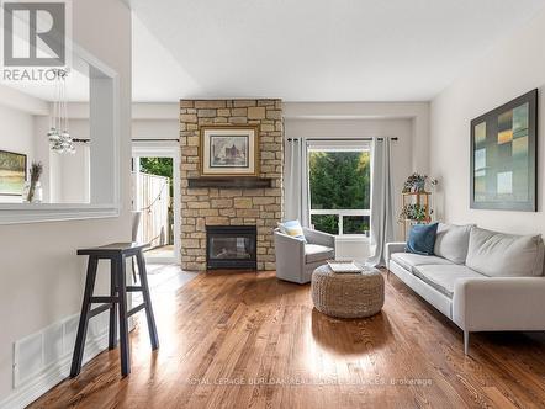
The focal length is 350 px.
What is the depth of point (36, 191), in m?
2.182
